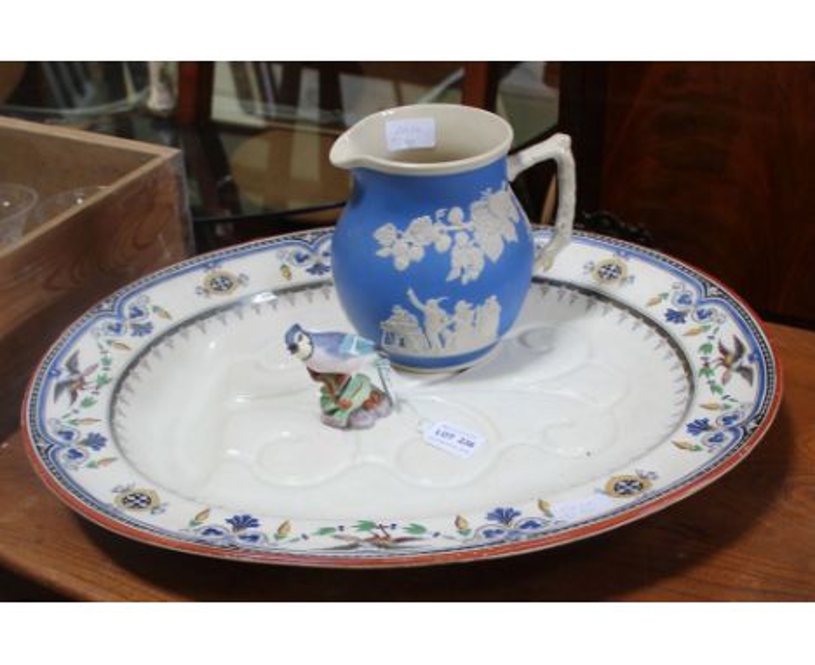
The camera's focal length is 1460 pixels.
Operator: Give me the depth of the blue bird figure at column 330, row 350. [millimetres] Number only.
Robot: 962
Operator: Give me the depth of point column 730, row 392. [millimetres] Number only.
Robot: 964
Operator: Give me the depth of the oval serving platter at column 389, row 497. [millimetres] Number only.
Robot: 928
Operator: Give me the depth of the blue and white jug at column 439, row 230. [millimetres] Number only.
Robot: 964
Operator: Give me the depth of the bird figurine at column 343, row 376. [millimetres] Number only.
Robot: 973
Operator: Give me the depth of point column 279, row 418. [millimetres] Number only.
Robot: 1001
